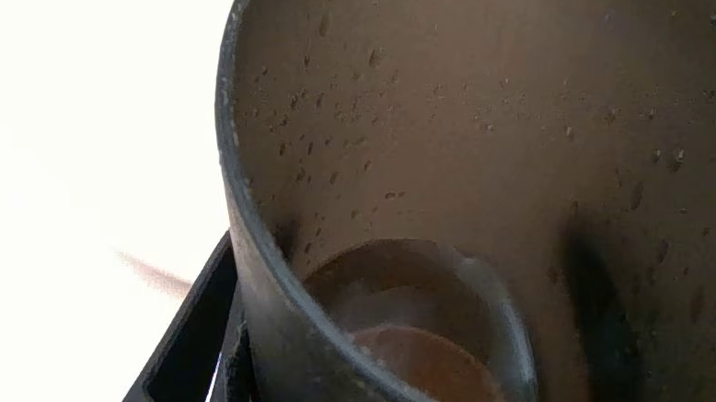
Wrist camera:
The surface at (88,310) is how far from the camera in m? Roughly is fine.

The surface at (88,310) appears at a camera distance of 0.29 m.

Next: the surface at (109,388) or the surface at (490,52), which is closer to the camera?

Checking the surface at (109,388) against the surface at (490,52), the one with less depth is the surface at (490,52).

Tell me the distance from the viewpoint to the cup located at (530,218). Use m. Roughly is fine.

The image puts the cup located at (530,218) at a depth of 0.15 m.

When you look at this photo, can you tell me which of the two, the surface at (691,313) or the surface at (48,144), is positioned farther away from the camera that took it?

Of the surface at (691,313) and the surface at (48,144), the camera is farther from the surface at (48,144).

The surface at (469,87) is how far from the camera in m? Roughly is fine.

The surface at (469,87) appears at a camera distance of 0.14 m.

